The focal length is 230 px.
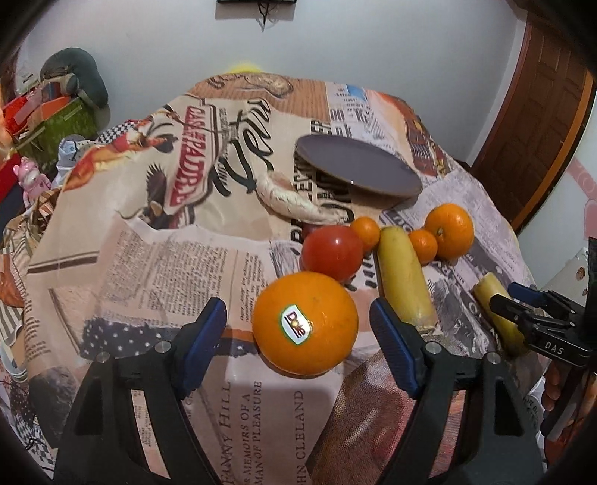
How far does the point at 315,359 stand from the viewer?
0.359 ft

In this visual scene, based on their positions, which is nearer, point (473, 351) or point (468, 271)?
point (473, 351)

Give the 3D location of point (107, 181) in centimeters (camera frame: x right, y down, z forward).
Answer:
(-22.1, -6.8, 19.0)

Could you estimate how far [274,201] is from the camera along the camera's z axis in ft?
0.72

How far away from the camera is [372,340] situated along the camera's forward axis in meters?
0.16

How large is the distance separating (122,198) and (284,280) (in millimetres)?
208

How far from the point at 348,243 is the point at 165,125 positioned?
31.9cm

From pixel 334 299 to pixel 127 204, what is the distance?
0.23m

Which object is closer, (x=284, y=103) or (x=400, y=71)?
(x=284, y=103)

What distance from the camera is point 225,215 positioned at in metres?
0.22

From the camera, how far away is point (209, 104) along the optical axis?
370 mm

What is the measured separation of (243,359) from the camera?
133mm

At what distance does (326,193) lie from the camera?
0.26 m

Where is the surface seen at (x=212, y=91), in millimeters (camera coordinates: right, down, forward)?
(-186, -318, 392)

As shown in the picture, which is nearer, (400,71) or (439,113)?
(400,71)

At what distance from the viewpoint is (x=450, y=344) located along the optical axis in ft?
0.50

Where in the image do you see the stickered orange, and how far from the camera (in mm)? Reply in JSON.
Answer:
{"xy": [304, 323], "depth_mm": 112}

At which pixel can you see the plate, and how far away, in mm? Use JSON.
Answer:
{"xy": [358, 168], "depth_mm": 319}

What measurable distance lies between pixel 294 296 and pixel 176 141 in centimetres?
27.3
